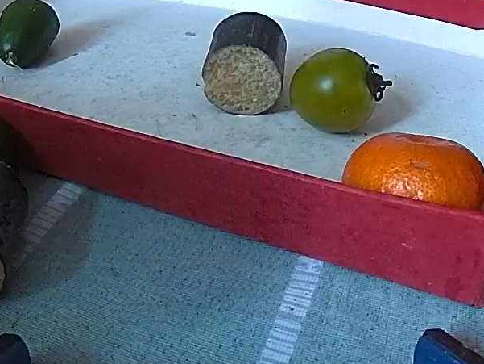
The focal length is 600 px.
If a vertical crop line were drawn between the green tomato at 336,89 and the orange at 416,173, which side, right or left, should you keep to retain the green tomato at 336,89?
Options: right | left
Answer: left
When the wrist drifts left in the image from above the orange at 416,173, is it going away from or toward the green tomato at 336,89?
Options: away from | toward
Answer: toward
